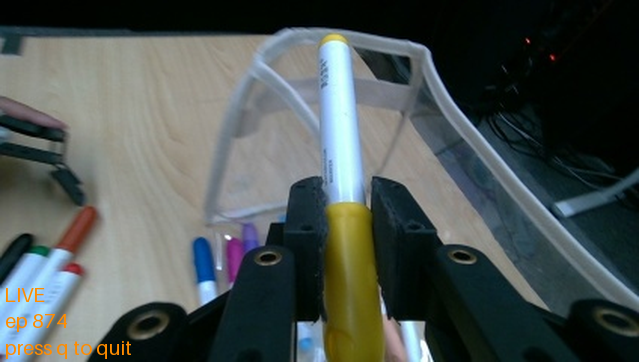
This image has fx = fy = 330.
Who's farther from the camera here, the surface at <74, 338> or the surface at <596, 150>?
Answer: The surface at <596, 150>.
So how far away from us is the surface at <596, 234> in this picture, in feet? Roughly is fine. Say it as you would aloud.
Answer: Five feet.
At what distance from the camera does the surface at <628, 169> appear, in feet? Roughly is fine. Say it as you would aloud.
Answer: Five feet.
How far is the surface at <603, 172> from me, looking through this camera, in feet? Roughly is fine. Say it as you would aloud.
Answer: Six feet.
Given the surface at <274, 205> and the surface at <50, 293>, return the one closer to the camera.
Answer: The surface at <50, 293>.
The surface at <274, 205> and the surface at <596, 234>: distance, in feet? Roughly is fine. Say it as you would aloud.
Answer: Six feet.
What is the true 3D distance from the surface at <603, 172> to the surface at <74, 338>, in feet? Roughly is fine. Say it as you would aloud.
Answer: Seven feet.
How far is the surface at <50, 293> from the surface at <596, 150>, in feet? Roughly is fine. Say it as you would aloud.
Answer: Seven feet.
